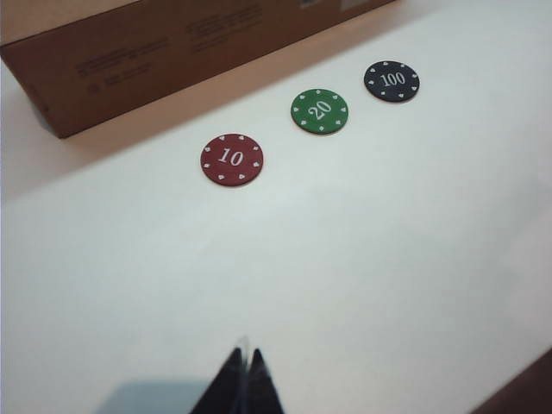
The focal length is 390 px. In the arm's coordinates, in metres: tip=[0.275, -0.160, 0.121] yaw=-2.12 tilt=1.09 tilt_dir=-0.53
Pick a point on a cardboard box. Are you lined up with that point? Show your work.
Cardboard box: at (129, 60)
Spot straight below the gripper: (267, 411)
Gap right in the picture ≈ -0.085 m
Gap up in the picture ≈ 0.177 m
Picture right, in the arm's axes = (cos(yaw), sin(yaw)) = (cos(-2.12), sin(-2.12)) = (-0.522, -0.853)
Picture up, in the arm's axes = (-sin(yaw), cos(yaw)) = (0.853, -0.522)
Move = gap right * picture right + gap up * picture up = -0.085 * (-0.522, -0.853) + 0.177 * (0.853, -0.522) = (0.195, -0.020) m
Goal = tip + move = (0.275, -0.160) + (0.195, -0.020) = (0.470, -0.180) m
Distance to move = sqrt(0.195^2 + (-0.020)^2) = 0.196 m
Lined up (within 0.02 m)? 0.196 >= 0.02, so no
